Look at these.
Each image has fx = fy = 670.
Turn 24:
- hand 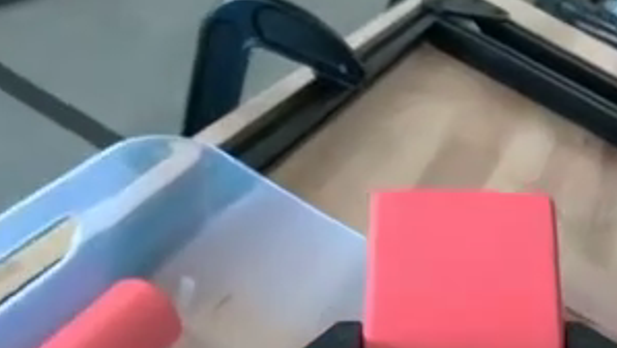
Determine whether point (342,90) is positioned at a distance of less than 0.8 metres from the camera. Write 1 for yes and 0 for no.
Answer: 1
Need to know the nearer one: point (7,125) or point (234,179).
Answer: point (234,179)
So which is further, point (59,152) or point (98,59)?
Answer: point (98,59)
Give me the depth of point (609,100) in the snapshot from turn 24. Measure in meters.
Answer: 0.519 metres
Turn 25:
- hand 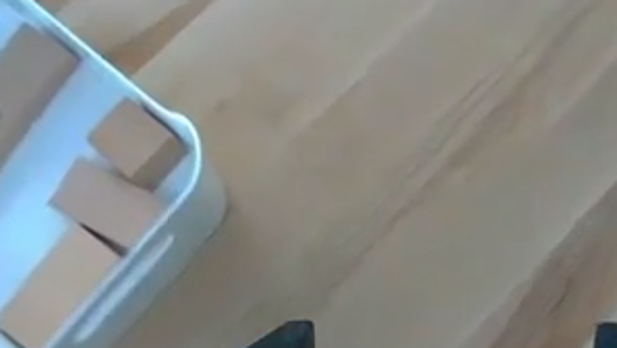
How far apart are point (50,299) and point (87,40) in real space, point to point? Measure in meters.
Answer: 0.140 metres
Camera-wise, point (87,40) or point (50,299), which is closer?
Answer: point (50,299)
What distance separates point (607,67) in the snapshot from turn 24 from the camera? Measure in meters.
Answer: 0.585 metres
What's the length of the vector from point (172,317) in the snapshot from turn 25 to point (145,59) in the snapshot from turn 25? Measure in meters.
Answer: 0.138 metres
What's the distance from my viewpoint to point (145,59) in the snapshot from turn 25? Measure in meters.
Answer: 0.379 metres
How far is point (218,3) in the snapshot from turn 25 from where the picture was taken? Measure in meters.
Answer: 0.382 metres
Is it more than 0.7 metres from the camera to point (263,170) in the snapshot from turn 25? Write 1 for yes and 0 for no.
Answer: 0
